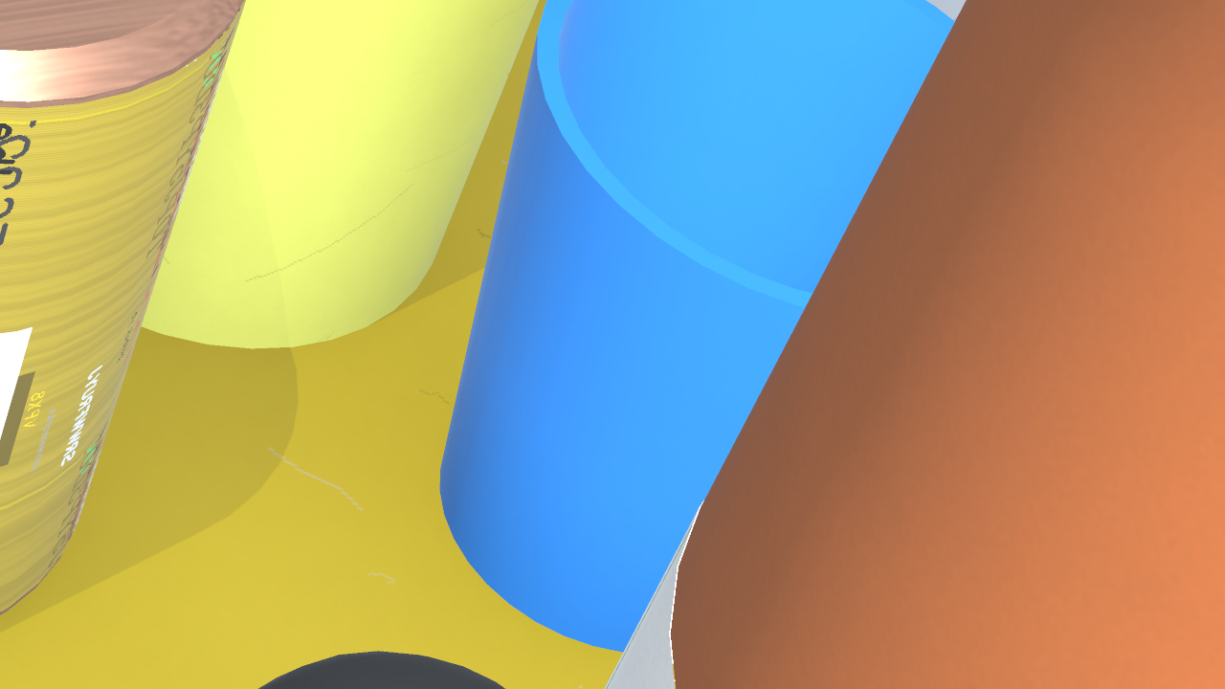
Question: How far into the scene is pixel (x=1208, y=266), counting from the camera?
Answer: 8 inches

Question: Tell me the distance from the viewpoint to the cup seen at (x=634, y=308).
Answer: 17 inches

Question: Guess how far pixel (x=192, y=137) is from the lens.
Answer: 15 inches

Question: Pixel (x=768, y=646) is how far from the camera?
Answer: 10 inches

